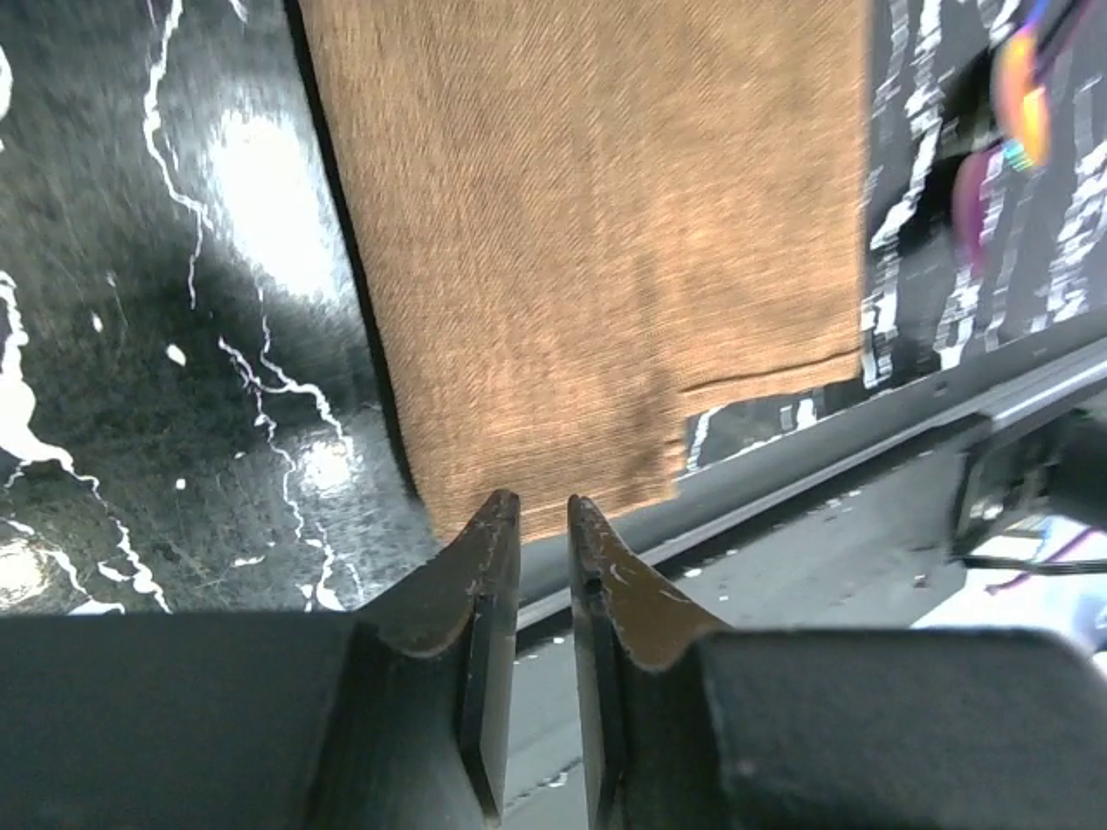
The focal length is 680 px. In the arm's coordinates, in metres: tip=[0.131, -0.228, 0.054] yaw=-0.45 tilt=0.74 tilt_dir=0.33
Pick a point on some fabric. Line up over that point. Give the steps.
Fabric: pixel (601, 194)
Where the gripper would land: (470, 449)
Gap right in the image ≈ 0.035 m
Gap up in the image ≈ 0.063 m
Image right, in the arm's axes = (cos(yaw), sin(yaw)) = (cos(-0.45), sin(-0.45)) = (0.900, -0.435)
Image up, in the arm's axes = (-sin(yaw), cos(yaw)) = (0.435, 0.900)
Move = gap right · image right + gap up · image up = 0.035 · (0.900, -0.435) + 0.063 · (0.435, 0.900) = (0.059, 0.041) m
Target = tip + move = (0.131, -0.228) + (0.059, 0.041) = (0.190, -0.187) m
Length of the move = √(0.059² + 0.041²) = 0.072 m
Lined up before moving (within 0.02 m)? 0.072 ≥ 0.02, so no
